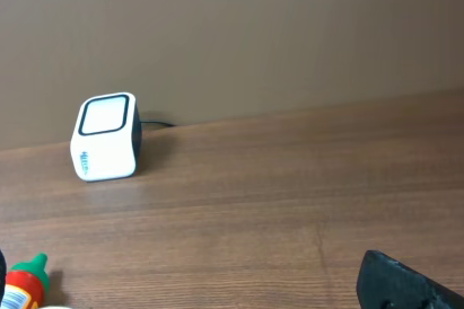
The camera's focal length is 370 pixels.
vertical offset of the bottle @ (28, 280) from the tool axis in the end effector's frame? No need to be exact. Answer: Down 175mm
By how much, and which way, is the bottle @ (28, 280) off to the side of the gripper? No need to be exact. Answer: Left 133mm
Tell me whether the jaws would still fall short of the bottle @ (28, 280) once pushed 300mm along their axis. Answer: No
